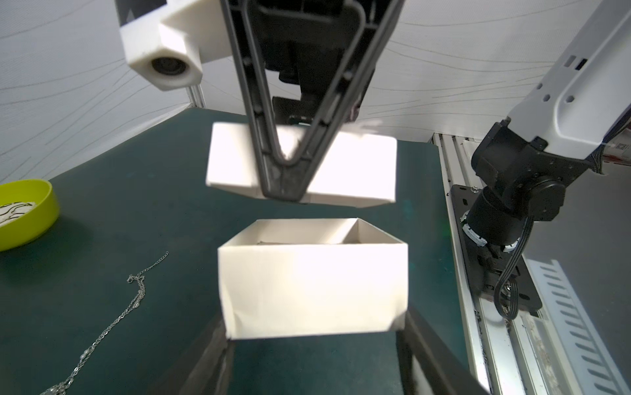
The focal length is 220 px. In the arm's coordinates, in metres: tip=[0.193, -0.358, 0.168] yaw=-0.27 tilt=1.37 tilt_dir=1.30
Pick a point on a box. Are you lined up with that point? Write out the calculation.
Box: at (312, 276)
Spot straight below the gripper: (312, 316)
Gap right in the image ≈ 0.001 m
Gap up in the image ≈ -0.003 m
Image right, in the arm's axes = (cos(yaw), sin(yaw)) = (cos(-0.27), sin(-0.27)) = (0.964, -0.267)
Image up, in the arm's axes = (-sin(yaw), cos(yaw)) = (0.267, 0.964)
Move = gap right * image right + gap up * image up = 0.001 * (0.964, -0.267) + (-0.003) * (0.267, 0.964) = (0.000, -0.003) m
Goal = tip + move = (0.193, -0.358) + (0.000, -0.003) = (0.193, -0.361) m
Distance to move = sqrt(0.000^2 + (-0.003)^2) = 0.003 m
Lined up (within 0.02 m)? 0.003 < 0.02, so yes
